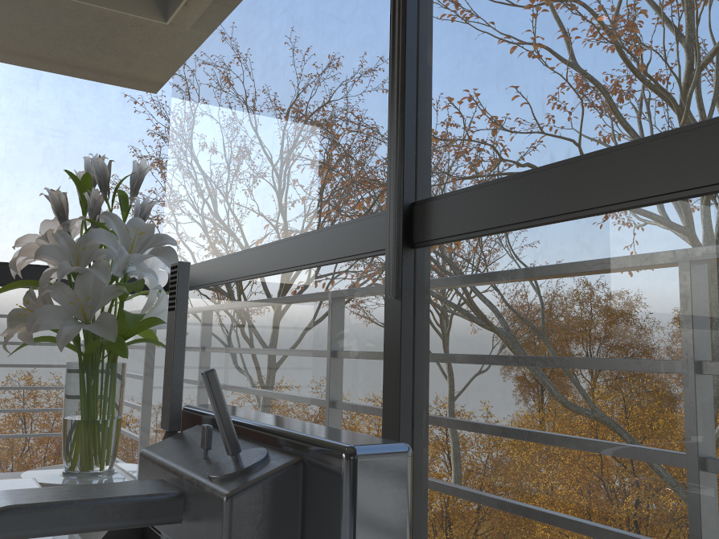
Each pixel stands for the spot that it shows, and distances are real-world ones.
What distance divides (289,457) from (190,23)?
7459 mm

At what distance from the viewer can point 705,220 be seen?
37.5 ft

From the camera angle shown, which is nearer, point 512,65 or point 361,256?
point 361,256

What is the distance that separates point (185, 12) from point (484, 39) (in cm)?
524

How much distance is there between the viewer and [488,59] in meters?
2.96

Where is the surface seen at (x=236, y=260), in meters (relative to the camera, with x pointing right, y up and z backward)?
(-0.38, 0.03, -2.23)

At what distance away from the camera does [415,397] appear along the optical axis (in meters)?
4.30

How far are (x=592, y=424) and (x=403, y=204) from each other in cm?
3477

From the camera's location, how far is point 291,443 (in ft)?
1.96

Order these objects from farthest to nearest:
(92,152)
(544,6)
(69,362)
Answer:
(92,152)
(544,6)
(69,362)

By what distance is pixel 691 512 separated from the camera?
3.55m

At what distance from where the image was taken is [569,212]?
1.07 meters

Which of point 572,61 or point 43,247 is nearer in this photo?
point 43,247

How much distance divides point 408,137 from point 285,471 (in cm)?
99

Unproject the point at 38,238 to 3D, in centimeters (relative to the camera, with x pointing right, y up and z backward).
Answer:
(-74, 7, -163)

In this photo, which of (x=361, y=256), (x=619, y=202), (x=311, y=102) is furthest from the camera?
(x=311, y=102)

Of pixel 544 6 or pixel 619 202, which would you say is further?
pixel 544 6

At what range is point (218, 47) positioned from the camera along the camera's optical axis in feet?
15.2

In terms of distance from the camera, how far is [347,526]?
20.3 inches

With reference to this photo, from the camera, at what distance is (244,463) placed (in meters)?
0.59

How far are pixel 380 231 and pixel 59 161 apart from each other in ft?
14.7

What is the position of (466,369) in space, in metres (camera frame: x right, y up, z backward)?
(0.42, -0.39, -2.81)

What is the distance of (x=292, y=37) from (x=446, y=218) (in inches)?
113
